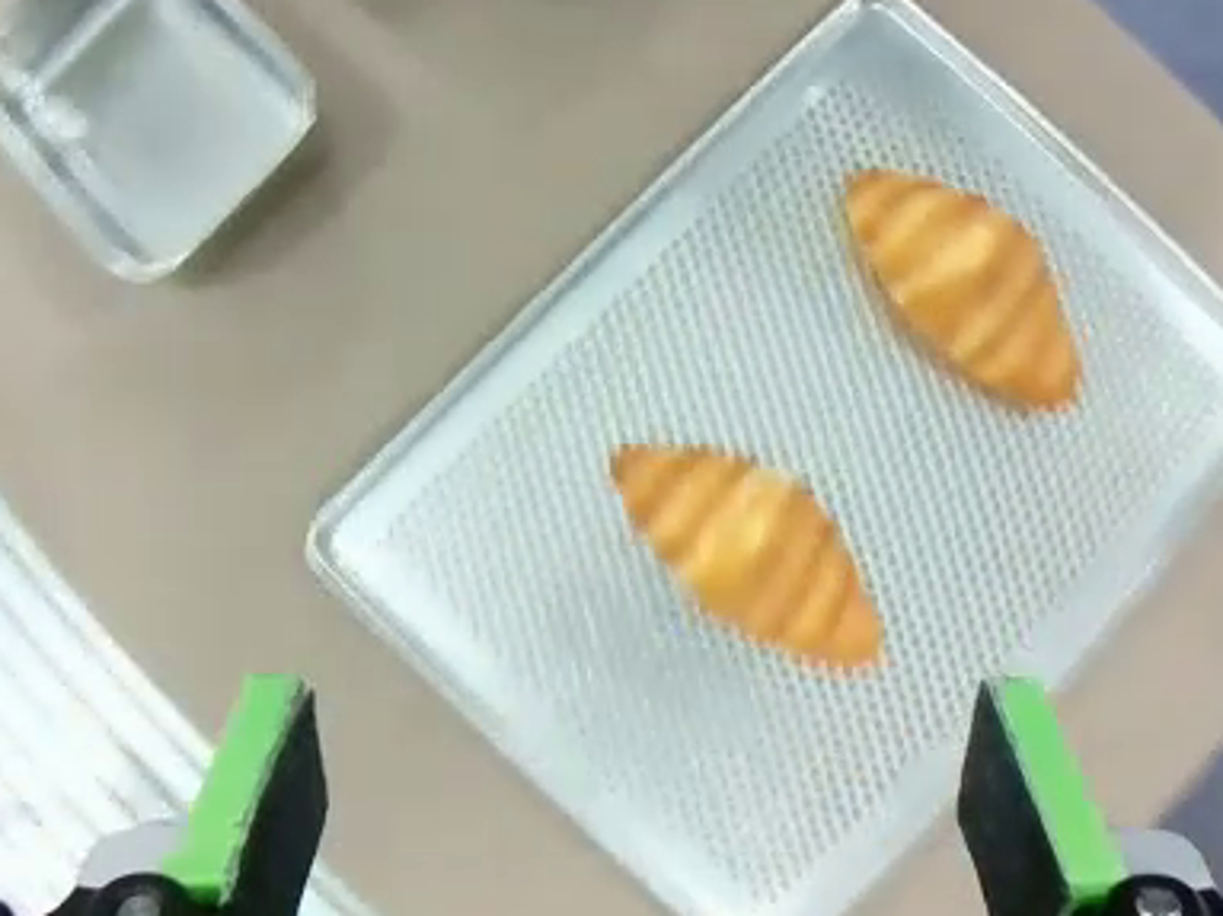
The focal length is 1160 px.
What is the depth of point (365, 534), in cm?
53.2
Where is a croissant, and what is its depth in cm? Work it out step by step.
Location: (745, 534)
Edge pixels: (669, 449), (856, 666)
Size in pixels = √((856 - 669)² + (666 - 449)²) = 286 px
Physical size ≈ 12.9 cm
Depth = focal length · physical size / size in pixels = 1160 · 12.9 / 286 = 52.3 cm
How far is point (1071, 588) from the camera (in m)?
0.53
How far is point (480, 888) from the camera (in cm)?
50.8
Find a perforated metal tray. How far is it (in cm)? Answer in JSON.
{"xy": [758, 786], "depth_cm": 51.4}
